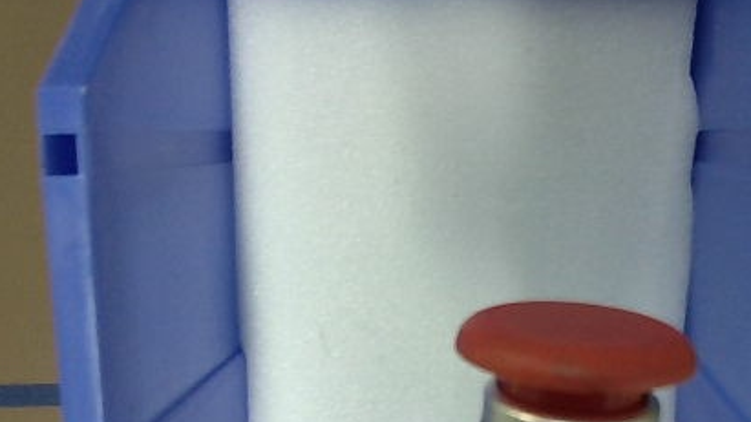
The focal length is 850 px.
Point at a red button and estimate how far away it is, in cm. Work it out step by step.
Pixel: (561, 357)
Endpoints: (456, 342), (692, 376)
Size in pixels = sqrt((692 - 456)**2 + (376 - 342)**2) = 238 px
Real size ~ 4.1 cm
Depth = focal length * real size / size in pixels = 850 * 4.1 / 238 = 14.6 cm
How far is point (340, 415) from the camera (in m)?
0.332
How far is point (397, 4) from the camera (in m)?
0.306
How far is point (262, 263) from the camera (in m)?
0.322
